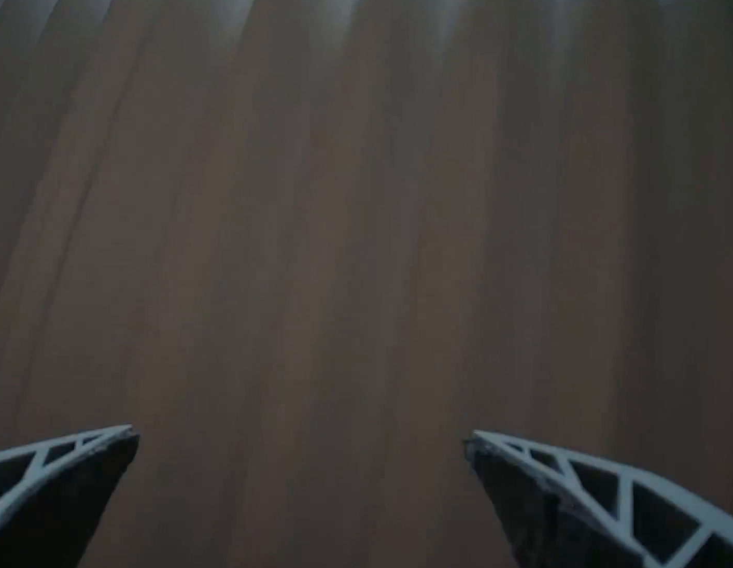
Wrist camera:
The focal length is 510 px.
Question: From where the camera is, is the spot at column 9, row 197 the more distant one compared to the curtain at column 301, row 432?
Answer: Yes

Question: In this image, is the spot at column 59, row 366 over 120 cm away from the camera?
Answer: No

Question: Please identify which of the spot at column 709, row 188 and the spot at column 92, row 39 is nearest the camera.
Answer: spot at column 709, row 188

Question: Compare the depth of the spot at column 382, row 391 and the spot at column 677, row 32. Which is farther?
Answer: spot at column 677, row 32

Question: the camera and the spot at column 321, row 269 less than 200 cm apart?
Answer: Yes

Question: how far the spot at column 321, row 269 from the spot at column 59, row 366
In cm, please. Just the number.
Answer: 52.2

